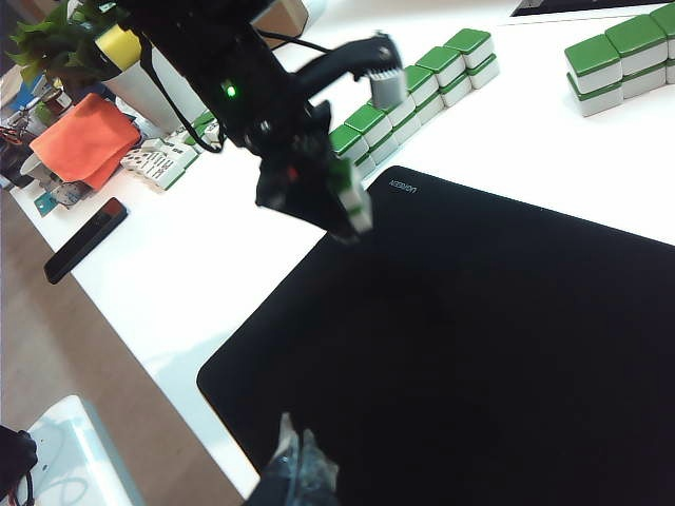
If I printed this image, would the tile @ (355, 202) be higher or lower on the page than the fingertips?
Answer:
Higher
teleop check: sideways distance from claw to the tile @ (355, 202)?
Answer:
Right: 0.5 in
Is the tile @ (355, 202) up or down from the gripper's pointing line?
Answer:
Down
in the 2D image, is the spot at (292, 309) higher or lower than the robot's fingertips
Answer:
Higher
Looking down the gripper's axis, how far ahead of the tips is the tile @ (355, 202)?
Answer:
10.1 in
